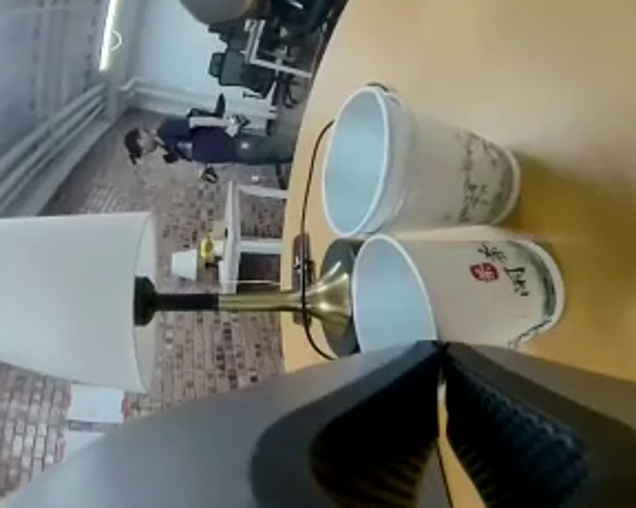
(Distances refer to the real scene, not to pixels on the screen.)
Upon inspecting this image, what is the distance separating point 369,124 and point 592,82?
121 mm

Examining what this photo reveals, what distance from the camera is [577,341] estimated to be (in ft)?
0.43

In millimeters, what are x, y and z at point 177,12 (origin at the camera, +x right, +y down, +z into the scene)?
(-2106, -3027, 3830)

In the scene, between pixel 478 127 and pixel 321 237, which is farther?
pixel 321 237

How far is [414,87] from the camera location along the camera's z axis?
272mm

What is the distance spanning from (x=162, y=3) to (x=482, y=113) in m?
5.21

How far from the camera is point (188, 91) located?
4.58 meters

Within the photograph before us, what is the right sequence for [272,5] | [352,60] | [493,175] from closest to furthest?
[493,175] < [352,60] < [272,5]

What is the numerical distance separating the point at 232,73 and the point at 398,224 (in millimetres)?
4582

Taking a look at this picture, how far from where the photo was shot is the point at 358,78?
40.2 cm

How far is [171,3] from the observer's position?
373.6 cm

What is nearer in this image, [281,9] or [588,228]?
[588,228]

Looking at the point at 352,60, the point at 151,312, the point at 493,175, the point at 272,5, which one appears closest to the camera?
the point at 493,175

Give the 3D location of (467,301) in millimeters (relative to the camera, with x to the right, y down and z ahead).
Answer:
(57, 21, 123)

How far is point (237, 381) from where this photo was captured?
2.01 meters

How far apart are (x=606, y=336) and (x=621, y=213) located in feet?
0.19

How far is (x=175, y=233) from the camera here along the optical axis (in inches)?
116.49

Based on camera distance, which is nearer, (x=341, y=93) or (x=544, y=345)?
(x=544, y=345)

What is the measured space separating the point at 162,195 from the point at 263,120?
8.031 feet

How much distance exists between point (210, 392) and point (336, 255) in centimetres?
184.2

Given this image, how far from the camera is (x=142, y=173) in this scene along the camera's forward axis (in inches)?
139.57

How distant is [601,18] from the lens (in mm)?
97

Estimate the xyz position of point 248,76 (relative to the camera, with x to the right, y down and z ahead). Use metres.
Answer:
(-0.998, -2.188, 3.994)
